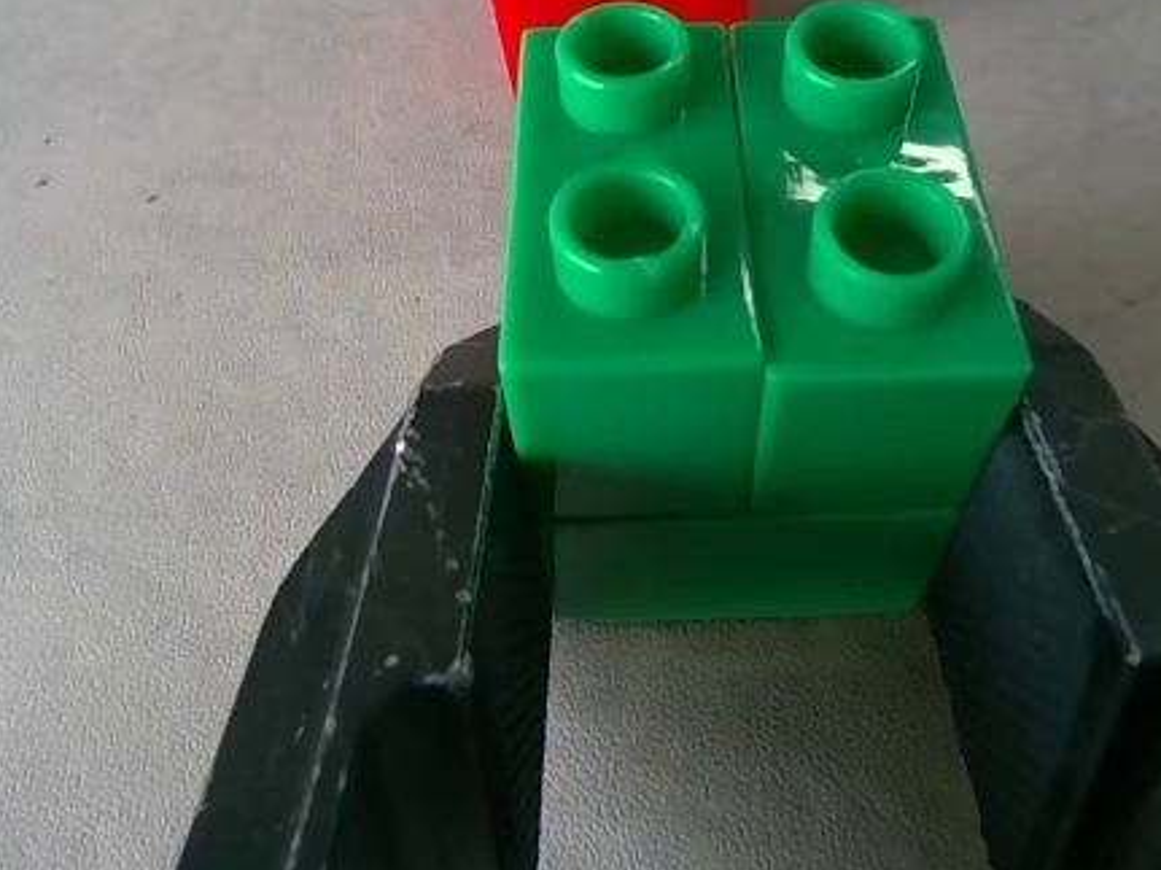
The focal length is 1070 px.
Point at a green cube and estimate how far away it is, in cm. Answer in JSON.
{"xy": [628, 329], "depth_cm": 6.8}
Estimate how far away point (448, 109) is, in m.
0.14
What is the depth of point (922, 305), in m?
0.07
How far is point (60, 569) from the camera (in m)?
0.10
